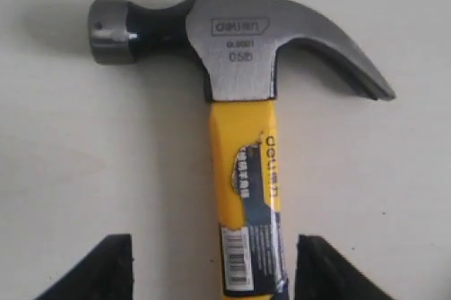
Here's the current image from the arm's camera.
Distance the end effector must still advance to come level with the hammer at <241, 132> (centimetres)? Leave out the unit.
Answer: 5
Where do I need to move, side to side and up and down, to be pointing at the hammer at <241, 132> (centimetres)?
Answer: right by 1, then up by 2
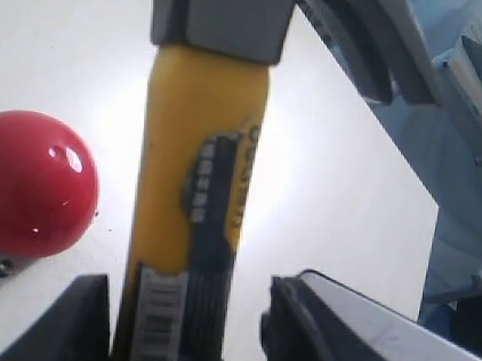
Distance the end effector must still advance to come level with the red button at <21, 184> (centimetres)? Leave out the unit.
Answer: 17
